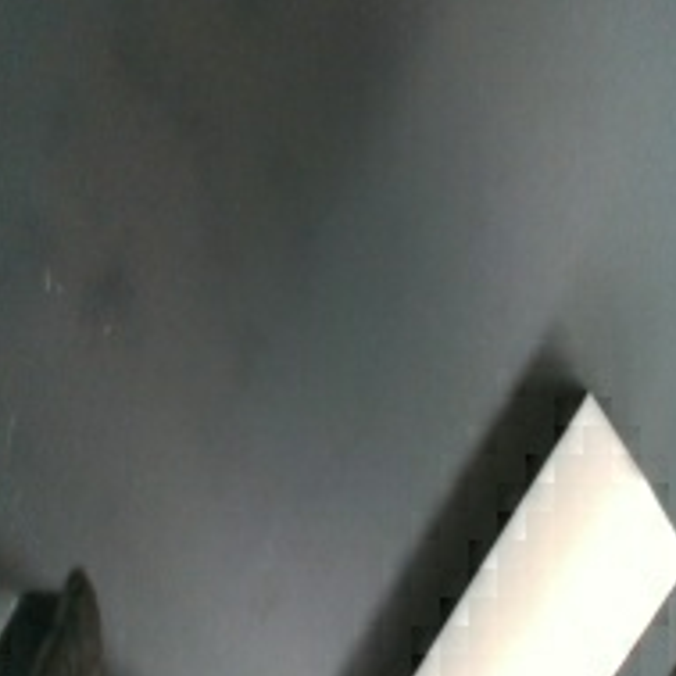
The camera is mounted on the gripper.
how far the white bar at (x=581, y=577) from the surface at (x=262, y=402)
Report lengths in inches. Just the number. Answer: 3.5
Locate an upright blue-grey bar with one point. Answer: not visible
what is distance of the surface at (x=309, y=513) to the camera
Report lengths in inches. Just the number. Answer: 6.6
